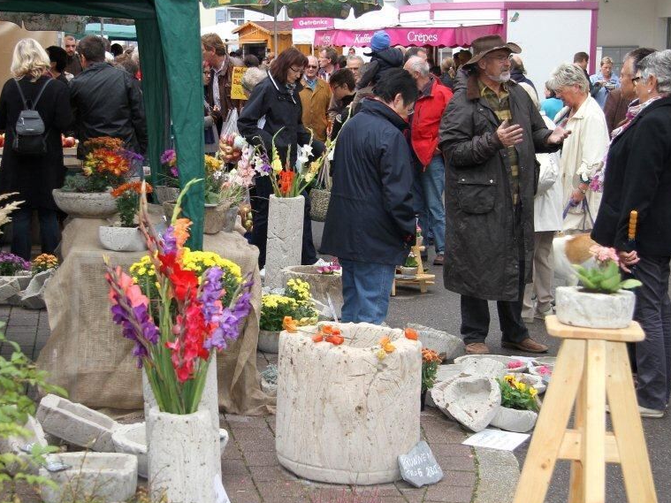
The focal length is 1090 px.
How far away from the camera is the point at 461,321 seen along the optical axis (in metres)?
7.58

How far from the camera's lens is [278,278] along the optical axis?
870cm

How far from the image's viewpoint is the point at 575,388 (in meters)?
3.60

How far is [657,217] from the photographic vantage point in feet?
19.3

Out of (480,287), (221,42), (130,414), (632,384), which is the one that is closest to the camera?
(632,384)

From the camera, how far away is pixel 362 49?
86.3ft

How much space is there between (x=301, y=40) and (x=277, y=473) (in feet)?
68.5

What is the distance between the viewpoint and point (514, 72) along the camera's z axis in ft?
39.2

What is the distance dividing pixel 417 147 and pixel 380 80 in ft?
11.9

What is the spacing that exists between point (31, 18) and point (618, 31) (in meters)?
17.6

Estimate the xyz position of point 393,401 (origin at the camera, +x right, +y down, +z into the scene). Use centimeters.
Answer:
(26, 66, 484)

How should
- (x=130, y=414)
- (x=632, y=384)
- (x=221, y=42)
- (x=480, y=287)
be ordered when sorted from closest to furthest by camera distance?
(x=632, y=384), (x=130, y=414), (x=480, y=287), (x=221, y=42)

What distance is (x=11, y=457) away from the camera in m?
2.93

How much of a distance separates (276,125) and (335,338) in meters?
4.61

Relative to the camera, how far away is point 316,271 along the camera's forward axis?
331 inches

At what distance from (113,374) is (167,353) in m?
1.68

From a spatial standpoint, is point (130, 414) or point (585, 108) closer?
point (130, 414)

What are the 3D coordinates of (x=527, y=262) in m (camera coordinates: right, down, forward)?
(1.24, 0.07, 7.13)

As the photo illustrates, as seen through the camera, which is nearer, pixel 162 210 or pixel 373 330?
pixel 373 330

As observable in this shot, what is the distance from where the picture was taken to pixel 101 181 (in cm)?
653

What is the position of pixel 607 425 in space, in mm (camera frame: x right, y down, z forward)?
(1472, 941, 5980)

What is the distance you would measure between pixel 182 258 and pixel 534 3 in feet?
55.0
